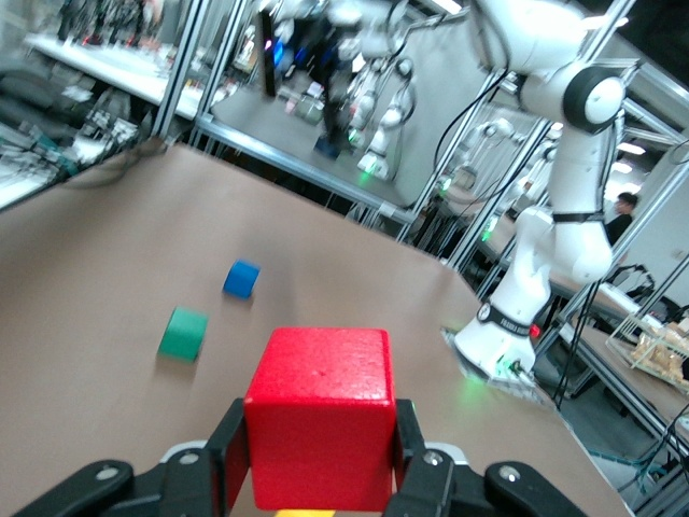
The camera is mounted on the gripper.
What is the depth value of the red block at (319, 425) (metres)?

0.132 m

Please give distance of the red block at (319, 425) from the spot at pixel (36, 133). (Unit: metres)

1.109 m

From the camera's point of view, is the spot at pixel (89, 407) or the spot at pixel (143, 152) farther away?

The spot at pixel (143, 152)

